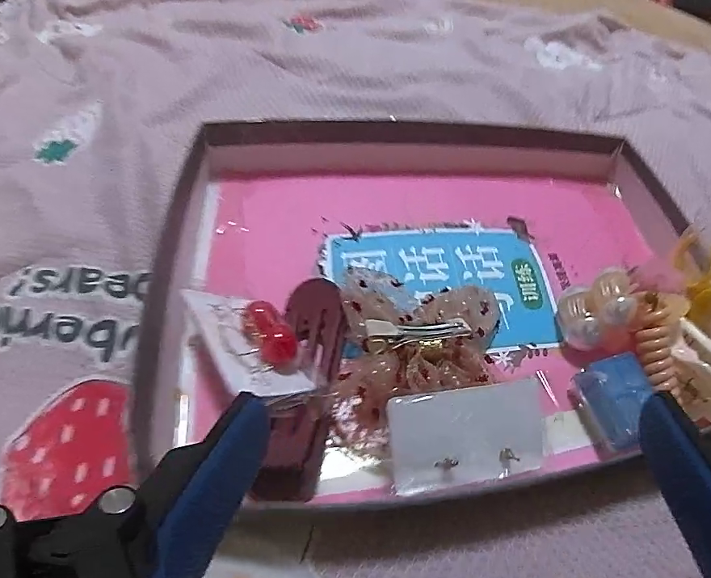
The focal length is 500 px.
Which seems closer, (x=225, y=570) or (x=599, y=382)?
(x=225, y=570)

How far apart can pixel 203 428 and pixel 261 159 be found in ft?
0.579

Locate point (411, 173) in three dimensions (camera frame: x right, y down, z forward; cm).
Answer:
(3.7, -7.8, 32.8)

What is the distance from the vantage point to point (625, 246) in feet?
0.967

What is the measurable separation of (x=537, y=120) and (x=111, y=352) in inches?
13.77

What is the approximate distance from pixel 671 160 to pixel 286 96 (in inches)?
12.87

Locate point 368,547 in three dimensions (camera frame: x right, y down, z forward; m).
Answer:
(0.001, 0.102, 0.178)

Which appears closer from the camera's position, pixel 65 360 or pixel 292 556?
pixel 292 556

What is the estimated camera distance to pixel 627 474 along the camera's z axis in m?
0.194

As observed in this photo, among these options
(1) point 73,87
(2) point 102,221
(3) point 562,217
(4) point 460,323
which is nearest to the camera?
(4) point 460,323

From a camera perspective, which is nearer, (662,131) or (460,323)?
(460,323)

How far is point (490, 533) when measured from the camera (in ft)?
0.593

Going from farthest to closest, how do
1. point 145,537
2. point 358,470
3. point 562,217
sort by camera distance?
point 562,217, point 358,470, point 145,537

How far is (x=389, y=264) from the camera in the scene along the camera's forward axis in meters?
0.271

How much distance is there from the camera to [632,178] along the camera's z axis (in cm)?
31.5

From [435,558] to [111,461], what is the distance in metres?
0.145

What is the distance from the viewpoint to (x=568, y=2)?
68.8 centimetres

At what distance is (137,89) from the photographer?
14.63 inches

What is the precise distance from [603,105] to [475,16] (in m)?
0.207

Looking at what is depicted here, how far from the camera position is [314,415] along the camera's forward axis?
0.200 m

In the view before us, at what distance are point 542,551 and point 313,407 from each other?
112mm

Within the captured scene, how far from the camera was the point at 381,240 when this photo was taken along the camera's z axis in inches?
11.19

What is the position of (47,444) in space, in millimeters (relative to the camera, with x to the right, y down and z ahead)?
(-149, 72, 194)
